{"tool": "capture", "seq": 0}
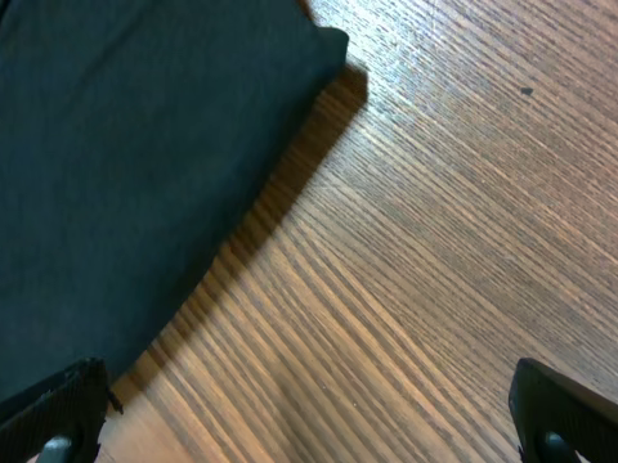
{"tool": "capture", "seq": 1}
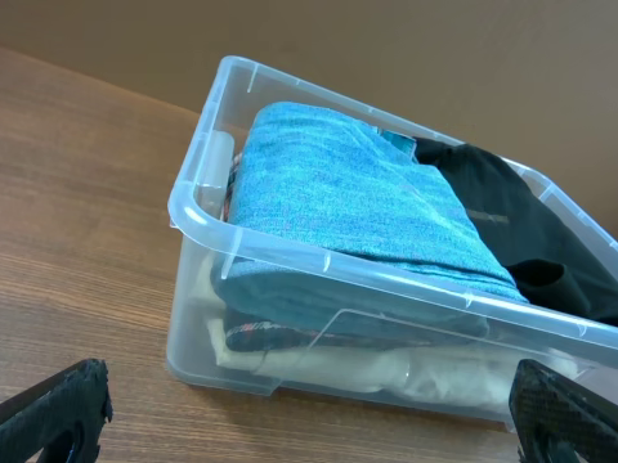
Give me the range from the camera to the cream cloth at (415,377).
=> 281 millimeters
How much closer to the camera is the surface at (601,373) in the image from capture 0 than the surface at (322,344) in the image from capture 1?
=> 111 millimeters
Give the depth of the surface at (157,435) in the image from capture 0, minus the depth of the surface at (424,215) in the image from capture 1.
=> -79 millimeters
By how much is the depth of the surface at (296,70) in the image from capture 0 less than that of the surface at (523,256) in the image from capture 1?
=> 171 millimeters
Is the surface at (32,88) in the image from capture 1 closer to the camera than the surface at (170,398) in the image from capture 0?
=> no
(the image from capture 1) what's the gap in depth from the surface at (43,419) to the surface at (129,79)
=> 473 millimeters
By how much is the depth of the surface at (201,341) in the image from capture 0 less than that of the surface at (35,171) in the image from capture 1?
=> 180 millimeters
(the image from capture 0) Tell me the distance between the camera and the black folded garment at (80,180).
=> 186 millimeters
